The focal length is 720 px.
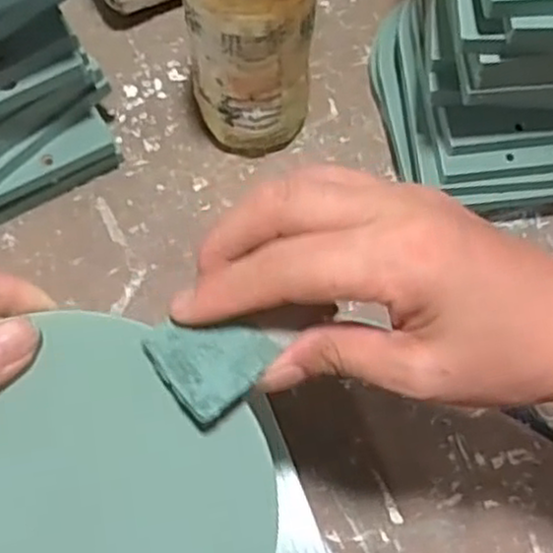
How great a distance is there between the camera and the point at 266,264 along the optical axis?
221mm

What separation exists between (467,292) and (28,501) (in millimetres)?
158

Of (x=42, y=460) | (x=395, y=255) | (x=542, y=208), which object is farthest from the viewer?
(x=542, y=208)

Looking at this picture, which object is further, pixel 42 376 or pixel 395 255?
pixel 42 376

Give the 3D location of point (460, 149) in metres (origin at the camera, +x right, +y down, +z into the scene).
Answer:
(0.108, -0.074, 0.417)

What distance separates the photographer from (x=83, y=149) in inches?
18.41

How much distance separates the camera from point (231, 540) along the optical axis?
25.8 cm

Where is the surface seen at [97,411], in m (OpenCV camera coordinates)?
(-0.061, 0.047, 0.250)

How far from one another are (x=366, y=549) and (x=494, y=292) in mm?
247

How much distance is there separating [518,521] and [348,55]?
33.5cm

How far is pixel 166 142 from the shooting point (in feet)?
1.666

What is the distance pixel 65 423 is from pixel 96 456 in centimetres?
1.6

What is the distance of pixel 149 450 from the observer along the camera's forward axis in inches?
9.98

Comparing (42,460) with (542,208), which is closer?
(42,460)

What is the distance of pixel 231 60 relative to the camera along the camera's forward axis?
400 mm

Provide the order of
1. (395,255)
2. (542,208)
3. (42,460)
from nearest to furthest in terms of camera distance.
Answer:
1. (395,255)
2. (42,460)
3. (542,208)

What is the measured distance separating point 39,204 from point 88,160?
48 millimetres

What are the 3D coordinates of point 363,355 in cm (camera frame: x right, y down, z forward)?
(2.9, 2.6, 23.3)

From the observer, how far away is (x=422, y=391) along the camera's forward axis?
0.745 ft

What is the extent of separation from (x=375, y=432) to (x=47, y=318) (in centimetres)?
24.4

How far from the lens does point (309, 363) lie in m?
0.241

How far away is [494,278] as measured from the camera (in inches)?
8.59

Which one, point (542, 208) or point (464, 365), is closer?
point (464, 365)
